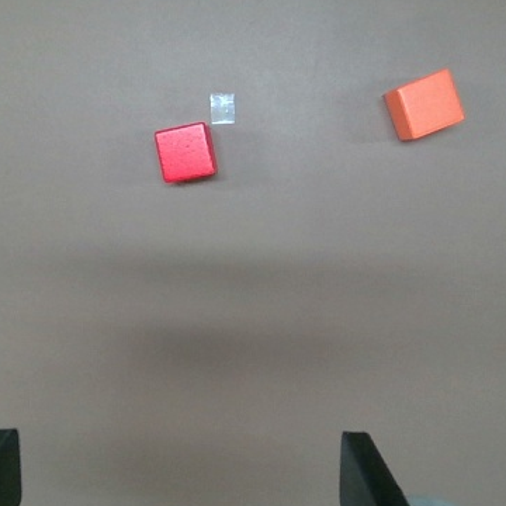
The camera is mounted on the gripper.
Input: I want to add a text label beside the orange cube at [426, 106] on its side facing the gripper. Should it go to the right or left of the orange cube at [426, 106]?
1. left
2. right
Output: 1
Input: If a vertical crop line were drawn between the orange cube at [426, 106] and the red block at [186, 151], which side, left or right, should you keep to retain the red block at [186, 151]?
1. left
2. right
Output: 1
